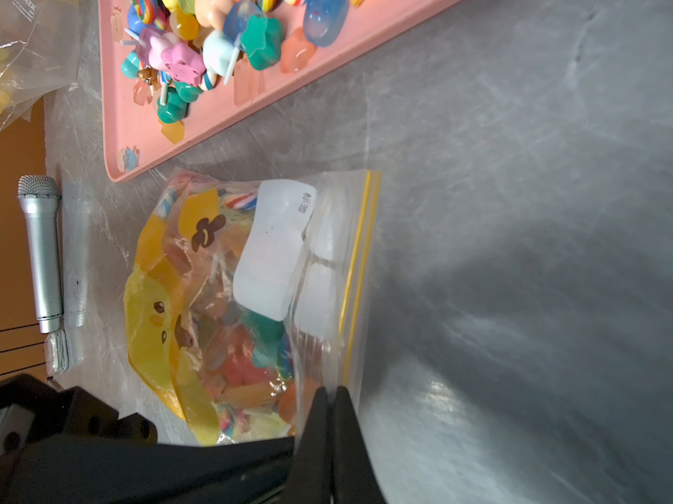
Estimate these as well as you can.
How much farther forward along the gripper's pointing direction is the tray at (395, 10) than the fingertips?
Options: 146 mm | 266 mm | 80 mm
80 mm
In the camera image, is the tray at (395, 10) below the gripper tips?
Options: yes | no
no
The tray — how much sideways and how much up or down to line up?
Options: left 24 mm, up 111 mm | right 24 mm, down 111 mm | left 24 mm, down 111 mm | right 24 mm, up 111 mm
right 24 mm, up 111 mm
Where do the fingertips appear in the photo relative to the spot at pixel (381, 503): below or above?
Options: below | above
above
